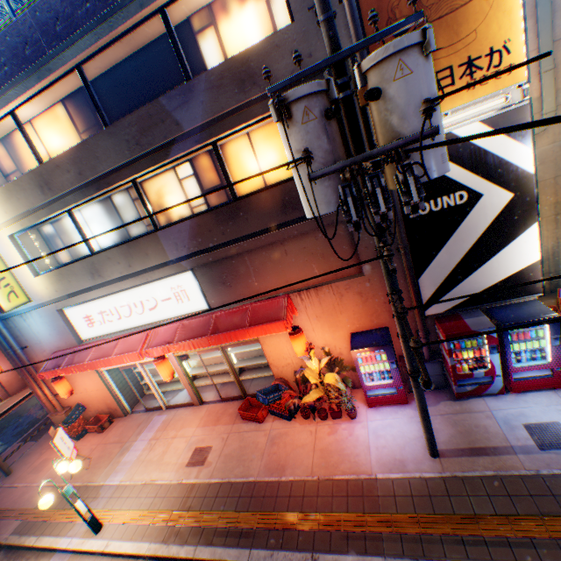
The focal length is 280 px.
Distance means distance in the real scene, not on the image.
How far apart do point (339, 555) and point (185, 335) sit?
656 centimetres

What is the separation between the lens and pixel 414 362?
5629mm

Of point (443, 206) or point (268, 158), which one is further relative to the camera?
point (268, 158)

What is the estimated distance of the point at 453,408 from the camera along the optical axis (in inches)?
290

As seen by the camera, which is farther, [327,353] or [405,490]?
[327,353]

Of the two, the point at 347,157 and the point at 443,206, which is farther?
the point at 443,206

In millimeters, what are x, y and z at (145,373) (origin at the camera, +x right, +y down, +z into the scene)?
(-5424, 3739, 11234)

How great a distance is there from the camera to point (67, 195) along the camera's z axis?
343 inches

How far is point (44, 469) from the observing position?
10.9 m

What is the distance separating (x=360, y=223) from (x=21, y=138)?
12.3 m

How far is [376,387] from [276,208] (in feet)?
18.7

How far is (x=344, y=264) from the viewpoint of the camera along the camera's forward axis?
7996 millimetres

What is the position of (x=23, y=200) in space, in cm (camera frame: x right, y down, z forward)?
(-838, -261, 914)

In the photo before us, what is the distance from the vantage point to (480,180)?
6.16m

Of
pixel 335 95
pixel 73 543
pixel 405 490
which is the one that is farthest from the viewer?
pixel 73 543

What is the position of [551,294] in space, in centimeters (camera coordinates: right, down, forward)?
(977, 49, 1010)

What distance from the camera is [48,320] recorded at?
1102 cm

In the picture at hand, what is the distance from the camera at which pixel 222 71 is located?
659 cm

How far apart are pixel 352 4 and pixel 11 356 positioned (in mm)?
16538

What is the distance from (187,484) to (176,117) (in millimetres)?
10027

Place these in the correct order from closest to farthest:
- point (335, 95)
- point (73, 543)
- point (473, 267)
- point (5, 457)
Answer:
point (335, 95) → point (473, 267) → point (73, 543) → point (5, 457)

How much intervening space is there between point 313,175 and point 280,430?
7986mm

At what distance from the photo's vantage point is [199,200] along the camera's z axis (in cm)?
897
